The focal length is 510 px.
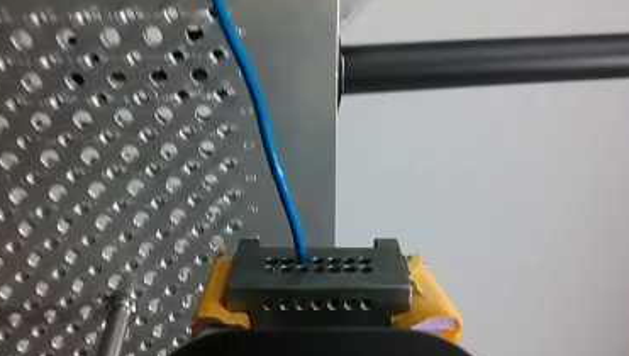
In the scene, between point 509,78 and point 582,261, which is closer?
point 509,78

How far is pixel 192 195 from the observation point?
0.951 ft

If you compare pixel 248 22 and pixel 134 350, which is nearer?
pixel 248 22

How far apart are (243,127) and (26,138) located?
110 millimetres

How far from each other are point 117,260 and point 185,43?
0.131 m

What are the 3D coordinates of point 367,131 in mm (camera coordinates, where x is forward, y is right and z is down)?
(767, 79, -70)

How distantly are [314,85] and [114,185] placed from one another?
4.77 inches

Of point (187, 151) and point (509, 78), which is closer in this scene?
point (187, 151)

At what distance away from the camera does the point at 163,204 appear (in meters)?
0.287

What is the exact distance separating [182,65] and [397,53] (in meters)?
0.128

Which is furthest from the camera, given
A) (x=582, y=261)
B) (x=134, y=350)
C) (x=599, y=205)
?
(x=582, y=261)

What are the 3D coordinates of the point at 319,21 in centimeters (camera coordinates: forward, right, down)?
(26.4, 0.3, -7.9)

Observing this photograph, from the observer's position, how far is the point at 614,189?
111.5cm

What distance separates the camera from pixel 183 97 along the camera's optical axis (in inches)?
10.48

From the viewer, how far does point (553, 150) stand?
1032 millimetres

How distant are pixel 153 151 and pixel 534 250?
3.546 ft

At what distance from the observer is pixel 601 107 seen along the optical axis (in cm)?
101.3

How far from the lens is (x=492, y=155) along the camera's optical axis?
1.008 meters

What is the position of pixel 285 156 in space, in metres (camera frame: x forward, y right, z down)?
(0.288, -0.016, -0.012)

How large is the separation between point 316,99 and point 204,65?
61 millimetres

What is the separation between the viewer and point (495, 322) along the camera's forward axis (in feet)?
4.070

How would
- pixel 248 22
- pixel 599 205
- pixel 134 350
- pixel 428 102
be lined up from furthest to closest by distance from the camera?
pixel 599 205 > pixel 428 102 > pixel 134 350 > pixel 248 22

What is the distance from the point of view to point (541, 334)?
4.210ft
